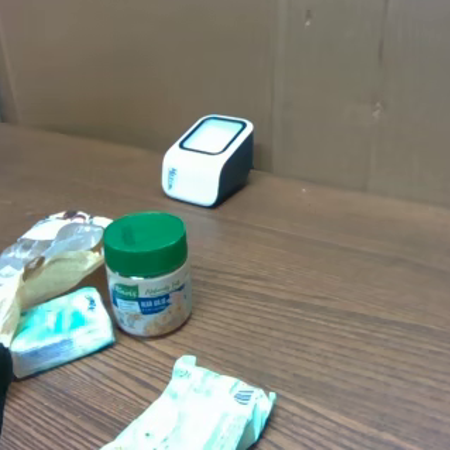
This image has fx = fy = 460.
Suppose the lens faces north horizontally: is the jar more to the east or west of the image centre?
West

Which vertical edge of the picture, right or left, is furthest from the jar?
Right

